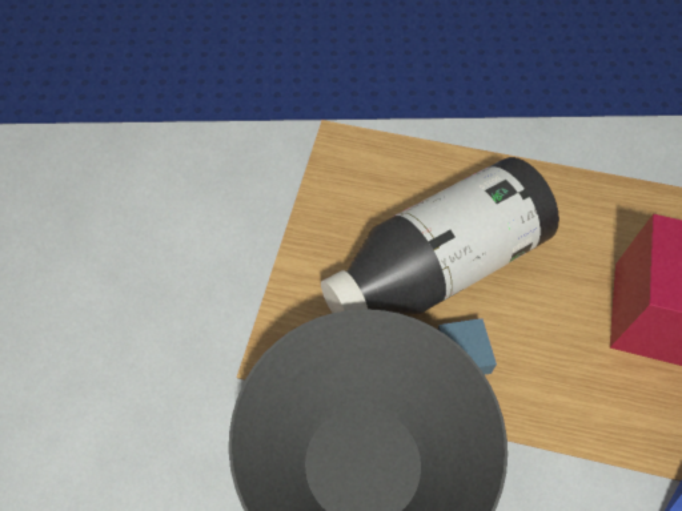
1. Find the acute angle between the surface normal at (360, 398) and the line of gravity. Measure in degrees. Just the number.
58
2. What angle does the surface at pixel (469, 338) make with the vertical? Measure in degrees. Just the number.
90
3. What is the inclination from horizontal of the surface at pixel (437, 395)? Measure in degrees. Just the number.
59
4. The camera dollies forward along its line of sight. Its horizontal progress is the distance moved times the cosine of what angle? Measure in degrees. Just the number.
59
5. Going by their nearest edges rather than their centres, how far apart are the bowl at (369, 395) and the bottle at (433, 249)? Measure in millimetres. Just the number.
18
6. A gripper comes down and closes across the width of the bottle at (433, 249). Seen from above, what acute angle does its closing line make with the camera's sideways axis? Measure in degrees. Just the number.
57
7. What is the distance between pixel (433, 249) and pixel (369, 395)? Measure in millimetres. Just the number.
88
